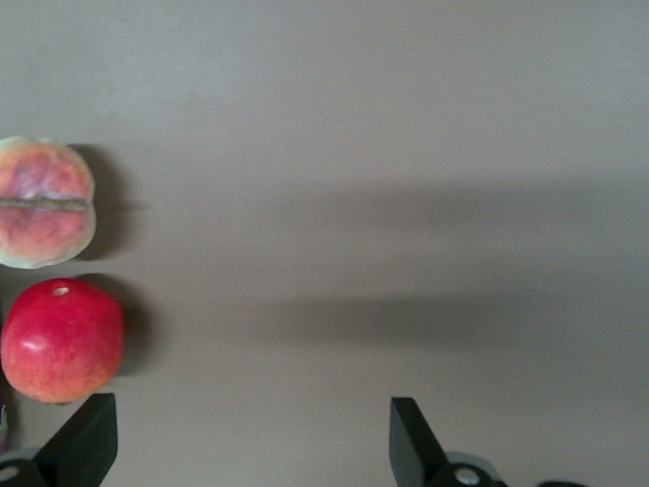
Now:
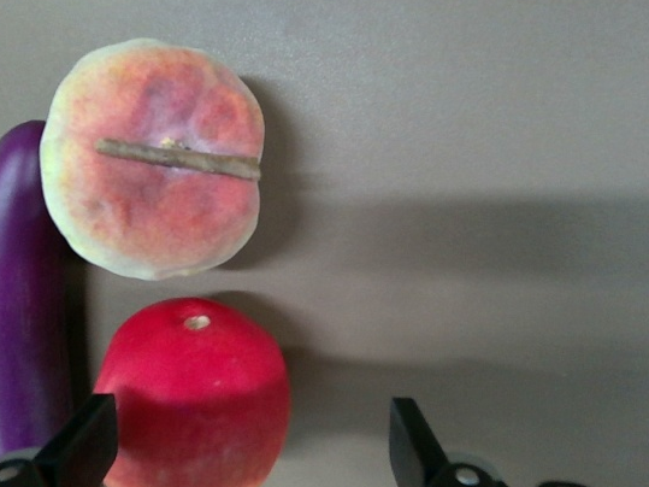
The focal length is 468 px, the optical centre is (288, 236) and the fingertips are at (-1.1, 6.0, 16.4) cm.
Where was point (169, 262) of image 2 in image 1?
[37, 258]
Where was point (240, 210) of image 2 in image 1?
[76, 228]
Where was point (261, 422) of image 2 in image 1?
[99, 342]
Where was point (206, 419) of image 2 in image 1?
[65, 340]
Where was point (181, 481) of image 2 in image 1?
[52, 374]
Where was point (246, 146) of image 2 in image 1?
[79, 193]
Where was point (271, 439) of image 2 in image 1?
[107, 352]
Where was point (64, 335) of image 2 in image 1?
out of view
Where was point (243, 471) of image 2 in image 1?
[89, 369]
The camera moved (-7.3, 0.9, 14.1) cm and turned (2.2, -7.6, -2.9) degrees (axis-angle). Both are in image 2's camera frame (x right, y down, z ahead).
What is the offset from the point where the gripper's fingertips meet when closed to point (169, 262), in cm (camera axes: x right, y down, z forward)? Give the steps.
Same point in image 1: (37, 258)
Lens distortion: small
Without the rotation = (37, 258) rotated by (-2.2, 7.6, 2.9) degrees = (110, 264)
Parallax in x = 110 - 169 = -59 px
Pixels from centre = 110 - 288 = -178 px
Depth = (focal length * move right - pixels from centre * move ahead) / parallax = (468 * (-7.3) - (-178) * 14.1) / (-59) = (-3416.4 - (-2509.8)) / (-59) = -906.6 / (-59) = 15.4 cm
Right of the camera = (x - centre x) * depth / focal length = (169 - 288) * 15.4 / 468 = -3.9 cm
Down from the camera = (y - centre y) * depth / focal length = (262 - 236) * 15.4 / 468 = 0.9 cm
From the fingertips = (right, down, depth) - fingertips = (-3.9, 0.9, 15.4) - (-1.1, 6.0, 16.4) = (-2.8, -5.1, -1.0) cm
Between the fingers? no
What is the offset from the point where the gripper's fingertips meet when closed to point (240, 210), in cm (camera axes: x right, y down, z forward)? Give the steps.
Same point in image 1: (76, 228)
Lens distortion: small
Without the rotation = (76, 228) rotated by (-2.2, 7.6, 2.9) degrees = (147, 237)
Parallax in x = 147 - 240 = -93 px
Pixels from centre = 147 - 288 = -141 px
Depth = (focal length * move right - pixels from centre * move ahead) / parallax = (468 * (-7.3) - (-141) * 14.1) / (-93) = (-3416.4 - (-1988.1)) / (-93) = -1428.3 / (-93) = 15.4 cm
Right of the camera = (x - centre x) * depth / focal length = (240 - 288) * 15.4 / 468 = -1.6 cm
Down from the camera = (y - centre y) * depth / focal length = (210 - 236) * 15.4 / 468 = -0.9 cm
From the fingertips = (right, down, depth) - fingertips = (-1.6, -0.9, 15.4) - (-1.1, 6.0, 16.4) = (-0.5, -6.9, -1.0) cm
Between the fingers? no
